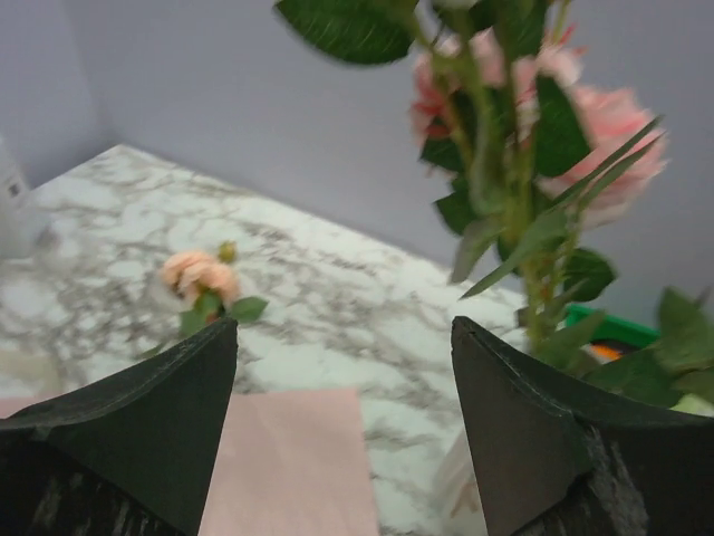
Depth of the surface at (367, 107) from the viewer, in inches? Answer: 23.6 in.
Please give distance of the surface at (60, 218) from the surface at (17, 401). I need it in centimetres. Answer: It's about 32.4 cm.
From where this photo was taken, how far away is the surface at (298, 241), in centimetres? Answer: Approximately 70.6 cm.
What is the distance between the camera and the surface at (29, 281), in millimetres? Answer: It's 588 mm away.
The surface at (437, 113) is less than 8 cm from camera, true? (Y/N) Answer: N
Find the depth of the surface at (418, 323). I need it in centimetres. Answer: Close to 61.4 cm.
